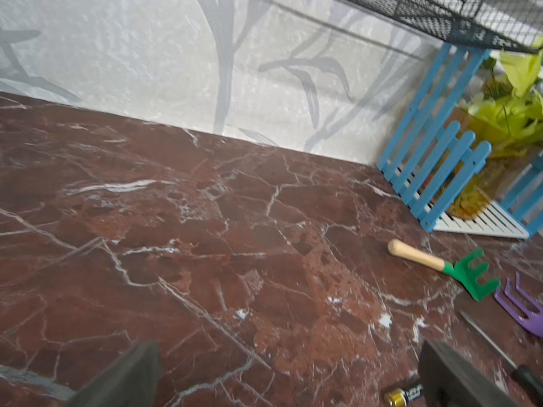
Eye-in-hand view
**How much more remote from the camera is the spot at pixel 133,295 than the spot at pixel 132,398? [centimetres] Answer in JSON.**
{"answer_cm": 18.7}

**depth from camera for the spot at pixel 184,211
[centimetres] Answer in JSON.**
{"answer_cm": 37.0}

**Camera-to-spot at pixel 212,275 range? [centimetres] Answer in JSON.**
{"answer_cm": 31.0}

